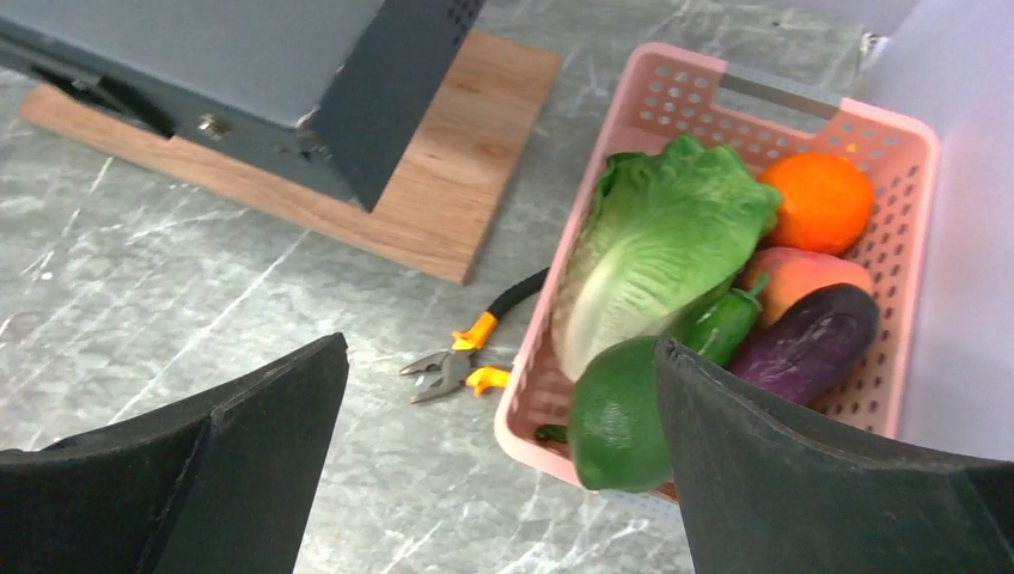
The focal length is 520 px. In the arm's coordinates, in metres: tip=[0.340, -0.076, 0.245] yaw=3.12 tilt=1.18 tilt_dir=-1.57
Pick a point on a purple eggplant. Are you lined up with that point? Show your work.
Purple eggplant: at (800, 355)
Where the gripper would land if lowered vertically: (522, 400)
Gap right in the image ~ 0.152 m
Gap up in the image ~ 0.020 m
Image right, in the arm's axes = (cos(yaw), sin(yaw)) = (cos(3.12), sin(3.12)) = (-1.000, 0.022)
Image up, in the arm's axes = (-sin(yaw), cos(yaw)) = (-0.022, -1.000)
Move = gap right * image right + gap up * image up = 0.152 * (-1.000, 0.022) + 0.020 * (-0.022, -1.000) = (-0.152, -0.017) m
Goal = tip + move = (0.340, -0.076) + (-0.152, -0.017) = (0.188, -0.093) m
Distance to move = sqrt((-0.152)**2 + (-0.017)**2) = 0.153 m
Lined up (within 0.02 m)? 0.153 >= 0.02, so no
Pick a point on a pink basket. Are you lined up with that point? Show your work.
Pink basket: at (664, 107)
Where the gripper would land if lowered vertically: (522, 400)
Gap right in the image ~ 0.109 m
Gap up in the image ~ 0.226 m
Image right, in the arm's axes = (cos(yaw), sin(yaw)) = (cos(3.12), sin(3.12)) = (-1.000, 0.022)
Image up, in the arm's axes = (-sin(yaw), cos(yaw)) = (-0.022, -1.000)
Move = gap right * image right + gap up * image up = 0.109 * (-1.000, 0.022) + 0.226 * (-0.022, -1.000) = (-0.114, -0.224) m
Goal = tip + move = (0.340, -0.076) + (-0.114, -0.224) = (0.226, -0.300) m
Distance to move = sqrt((-0.114)**2 + (-0.224)**2) = 0.251 m
Lined up (within 0.02 m)? 0.251 >= 0.02, so no
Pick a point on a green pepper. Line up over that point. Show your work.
Green pepper: at (720, 329)
Where the gripper would land if lowered vertically: (522, 400)
Gap right in the image ~ 0.115 m
Gap up in the image ~ 0.038 m
Image right, in the arm's axes = (cos(yaw), sin(yaw)) = (cos(3.12), sin(3.12)) = (-1.000, 0.022)
Image up, in the arm's axes = (-sin(yaw), cos(yaw)) = (-0.022, -1.000)
Move = gap right * image right + gap up * image up = 0.115 * (-1.000, 0.022) + 0.038 * (-0.022, -1.000) = (-0.116, -0.035) m
Goal = tip + move = (0.340, -0.076) + (-0.116, -0.035) = (0.224, -0.111) m
Distance to move = sqrt((-0.116)**2 + (-0.035)**2) = 0.121 m
Lined up before moving (within 0.02 m)? 0.121 >= 0.02, so no
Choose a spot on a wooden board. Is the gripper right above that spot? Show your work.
Wooden board: at (423, 230)
Where the gripper would land if lowered vertically: (522, 400)
Gap right in the image ~ -0.080 m
Gap up in the image ~ 0.137 m
Image right, in the arm's axes = (cos(yaw), sin(yaw)) = (cos(3.12), sin(3.12)) = (-1.000, 0.022)
Image up, in the arm's axes = (-sin(yaw), cos(yaw)) = (-0.022, -1.000)
Move = gap right * image right + gap up * image up = -0.080 * (-1.000, 0.022) + 0.137 * (-0.022, -1.000) = (0.077, -0.139) m
Goal = tip + move = (0.340, -0.076) + (0.077, -0.139) = (0.417, -0.215) m
Distance to move = sqrt(0.077**2 + (-0.139)**2) = 0.159 m
Lined up (within 0.02 m)? 0.159 >= 0.02, so no
